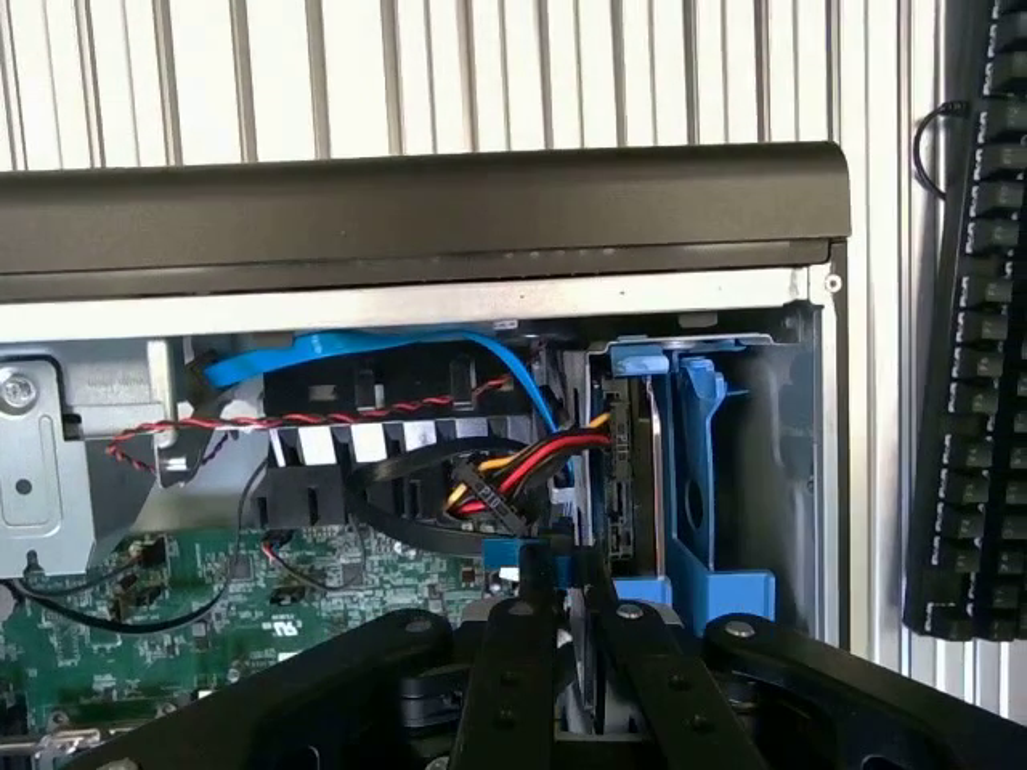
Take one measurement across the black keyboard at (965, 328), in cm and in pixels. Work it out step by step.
Real size ≈ 28.2 cm
Edge pixels: (965, 122), (965, 639)
Size in the image = 639 - 122 = 517 px
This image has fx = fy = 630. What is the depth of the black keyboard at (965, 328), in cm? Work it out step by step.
Depth = focal length * real size / size in the image = 630 * 28.2 / 517 = 34.4 cm
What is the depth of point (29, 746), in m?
0.327
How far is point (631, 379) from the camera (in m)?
0.200
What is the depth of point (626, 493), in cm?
20.4
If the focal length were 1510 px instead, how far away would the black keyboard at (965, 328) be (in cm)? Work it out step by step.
Depth = focal length * real size / size in the image = 1510 * 28.2 / 517 = 82.4 cm
